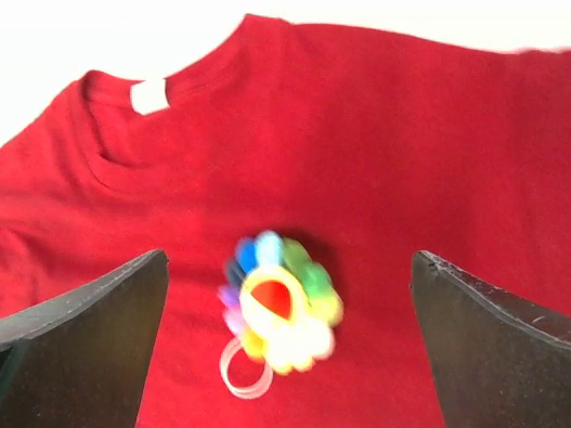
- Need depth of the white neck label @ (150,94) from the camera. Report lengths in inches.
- ~11.3 in.
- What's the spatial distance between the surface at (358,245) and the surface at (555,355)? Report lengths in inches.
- ~6.0 in.
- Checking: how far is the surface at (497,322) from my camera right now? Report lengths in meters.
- ~0.086 m.
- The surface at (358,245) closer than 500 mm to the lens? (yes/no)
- Yes.
